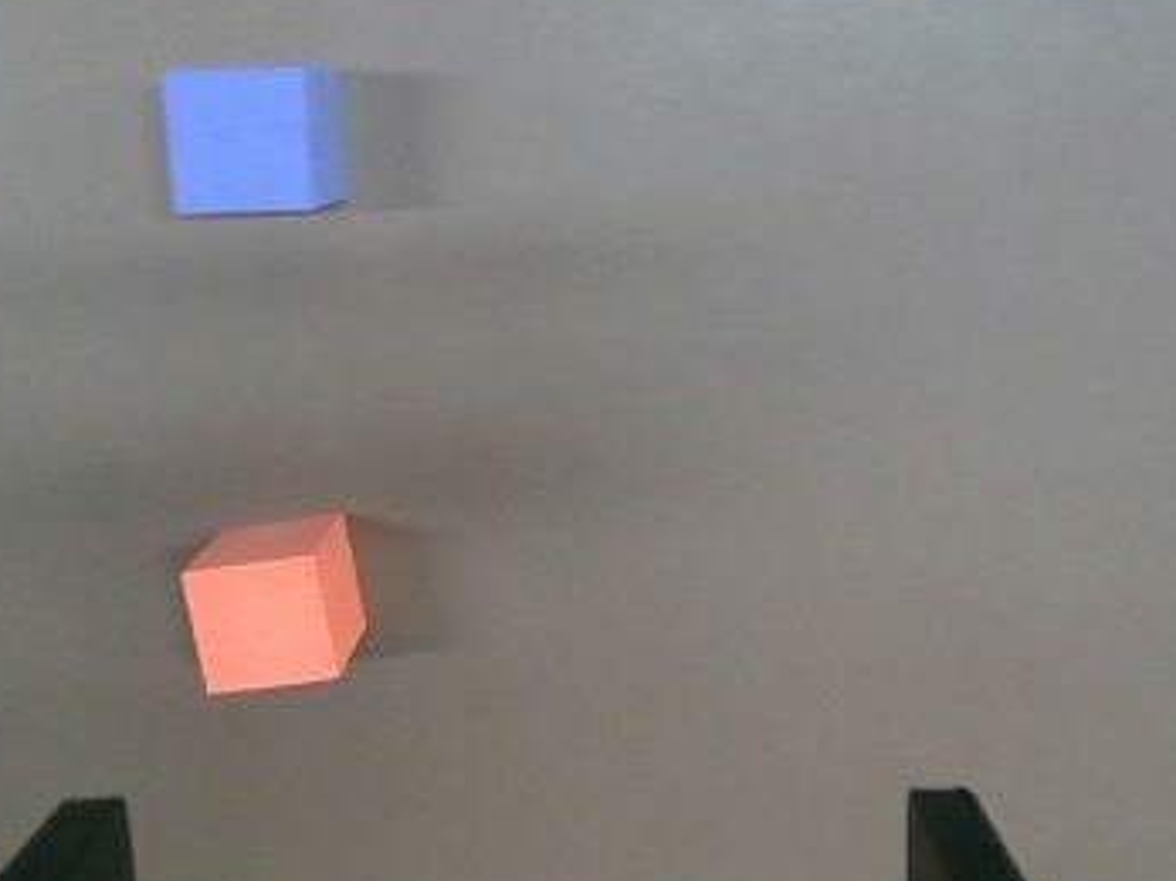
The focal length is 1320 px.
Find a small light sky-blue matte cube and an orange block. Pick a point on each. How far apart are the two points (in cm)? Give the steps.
Small light sky-blue matte cube: pixel (249, 130), depth ≈ 54.4 cm
Orange block: pixel (272, 587), depth ≈ 58.7 cm
Offset in the image plane ≈ 19.8 cm
Depth offset = 58.7 - 54.4 = 4.3 cm
Distance = √(offset in the image plane² + depth offset²) = √(19.8² + 4.3²) = 20.3 cm
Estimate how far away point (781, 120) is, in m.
0.598
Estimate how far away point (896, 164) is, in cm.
60.1
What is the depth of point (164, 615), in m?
0.651
